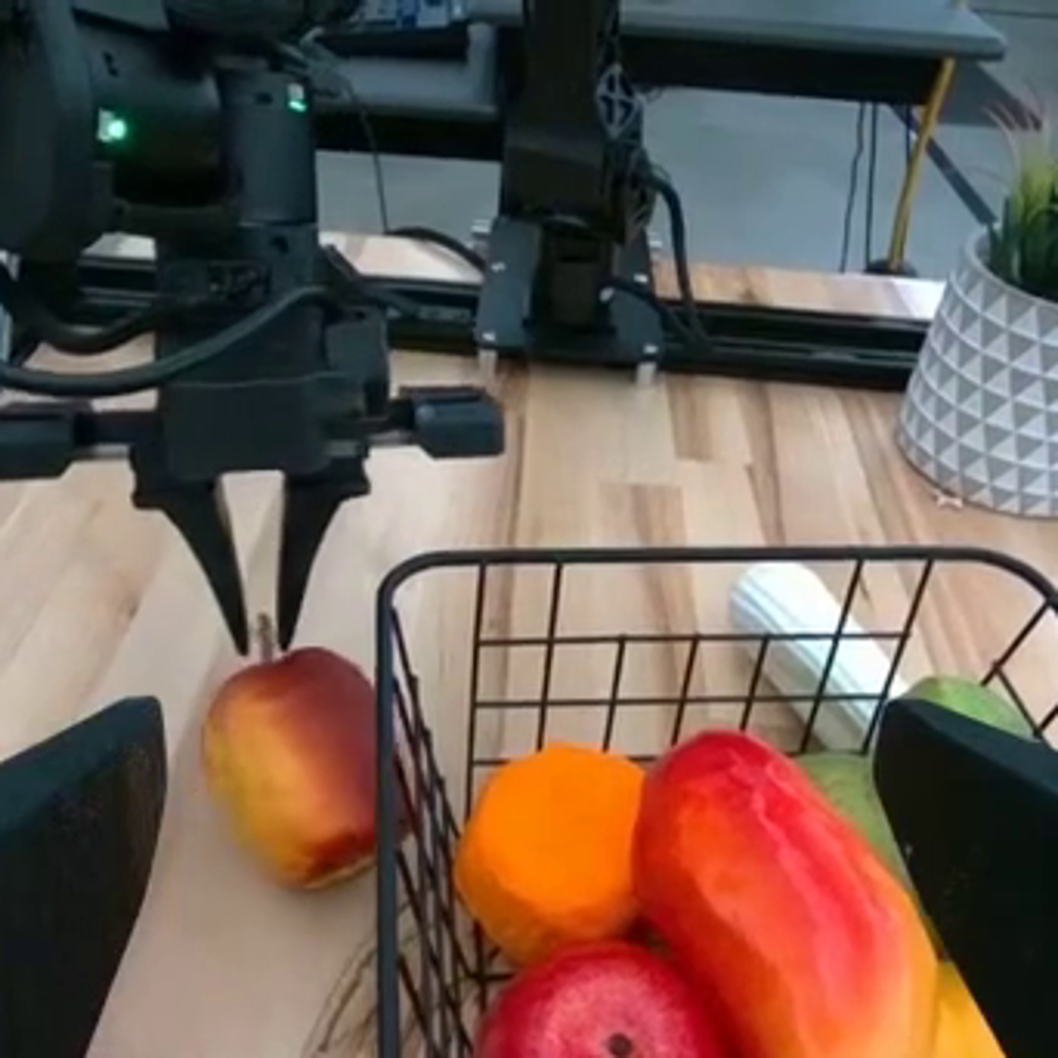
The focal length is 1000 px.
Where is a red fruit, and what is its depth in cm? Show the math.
Position in the image: (604, 1037)
Edge pixels: (484, 1028), (716, 1028)
Apparent size = 716 − 484 = 232 px
Actual size ≈ 6.0 cm
Distance from the camera = focal length × actual size ÷ apparent size = 1000 × 6.0 ÷ 232 = 25.9 cm
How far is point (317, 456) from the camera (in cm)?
30.6
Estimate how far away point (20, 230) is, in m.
0.26
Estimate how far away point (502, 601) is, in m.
0.51
